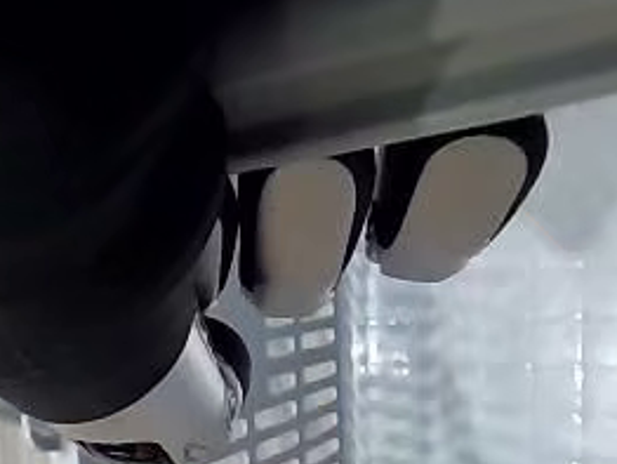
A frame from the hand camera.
Operator: How far is the surface at column 479, row 220 from where the picture was taken?
Robot: 105 mm.
Operator: Which is closer: the surface at column 22, row 401, the surface at column 606, row 246?
Robot: The surface at column 22, row 401.
Operator: How far from the camera would you say the surface at column 81, row 429 is?
Robot: 92 mm.
Operator: The surface at column 498, row 206 or the surface at column 479, row 382: which one is nearer the camera?
Robot: The surface at column 498, row 206.
